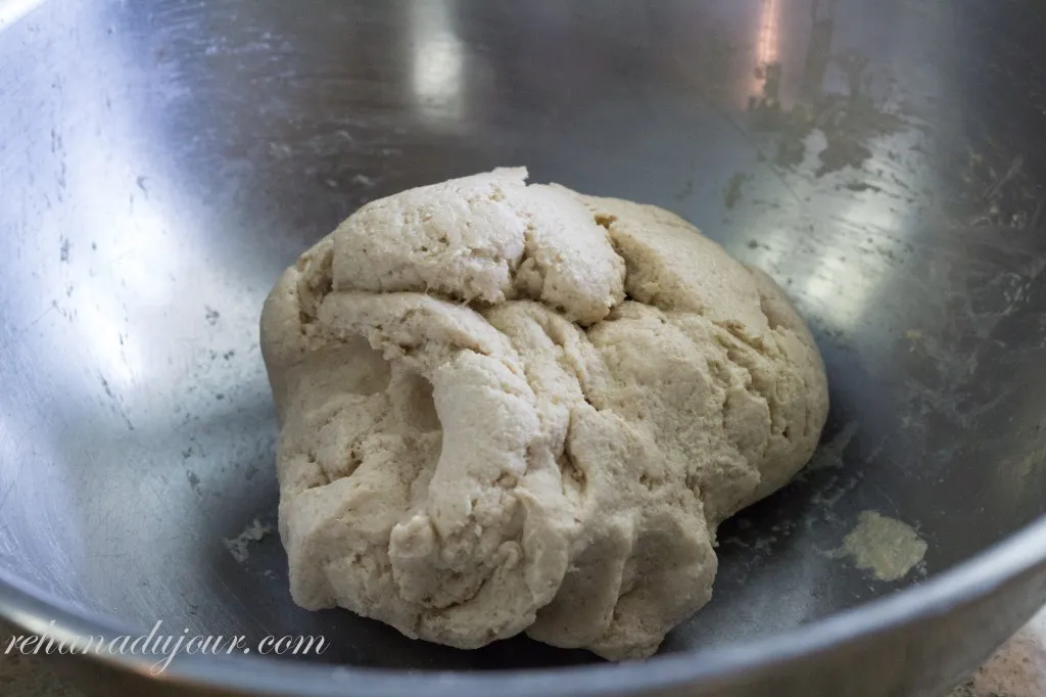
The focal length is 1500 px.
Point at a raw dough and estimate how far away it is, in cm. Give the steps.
Pixel: (525, 411)
Edge pixels: (282, 424), (826, 399)
Apparent span = √((826 - 282)² + (424 - 399)²) = 545 px
Real span ≈ 15.5 cm
Distance = focal length · real span / apparent span = 1500 · 15.5 / 545 = 42.7 cm
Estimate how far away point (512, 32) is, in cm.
53.6
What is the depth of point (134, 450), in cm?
48.4
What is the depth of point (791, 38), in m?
0.52
